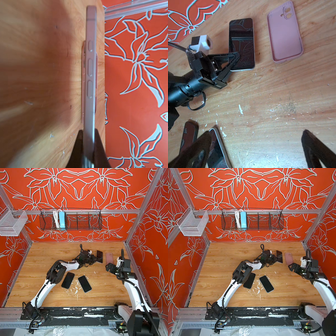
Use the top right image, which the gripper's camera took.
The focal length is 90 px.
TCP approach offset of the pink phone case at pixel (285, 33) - 21.0 cm
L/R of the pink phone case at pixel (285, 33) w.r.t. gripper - right
